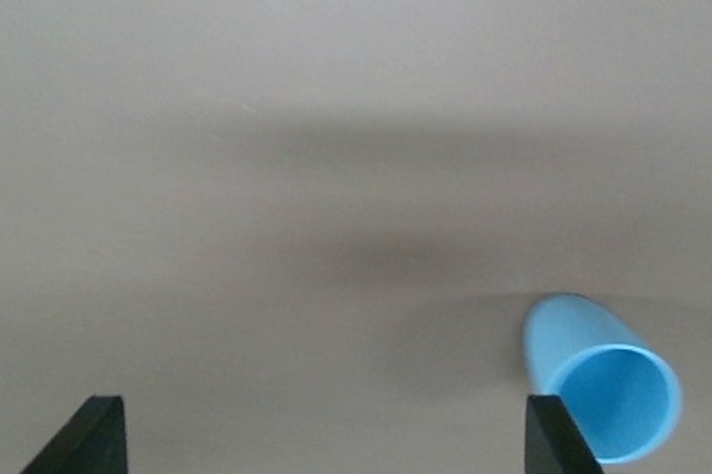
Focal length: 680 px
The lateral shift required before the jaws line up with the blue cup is 18.0 cm right.
